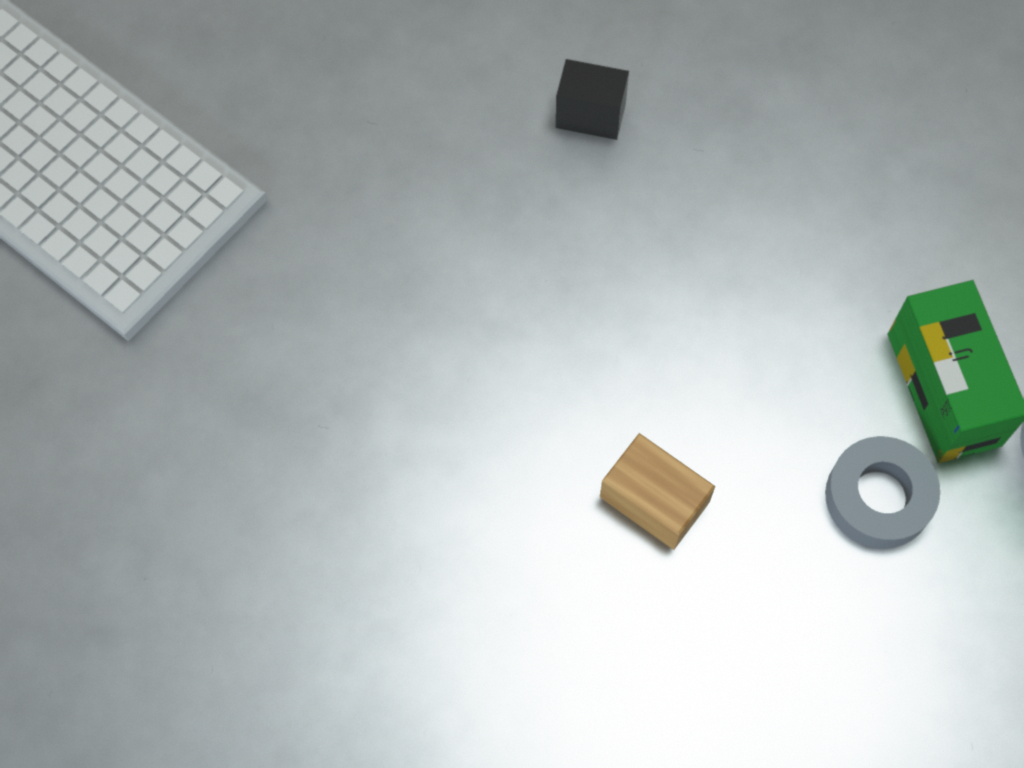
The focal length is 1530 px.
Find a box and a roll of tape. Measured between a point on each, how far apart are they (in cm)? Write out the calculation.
Box: at (956, 371), depth: about 88.9 cm
Roll of tape: at (898, 467), depth: about 91.0 cm
Difference across the image: about 6.4 cm
Depth difference = 91.0 - 88.9 = 2.1 cm
Straight-line distance = sqrt(difference across the image^2 + depth difference^2) = sqrt(6.4^2 + 2.1^2) = 6.7 cm
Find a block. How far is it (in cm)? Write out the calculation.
Pixel: (591, 99)
Edge pixels: (557, 92), (625, 105)
Size in the image = sqrt((625 - 557)^2 + (105 - 92)^2) = 69 px
Actual size: about 4.4 cm
Depth = focal length * actual size / size in the image = 1530 * 4.4 / 69 = 97.6 cm
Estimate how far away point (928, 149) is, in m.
1.010
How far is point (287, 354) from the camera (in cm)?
96.1
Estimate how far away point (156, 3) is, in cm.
106.2
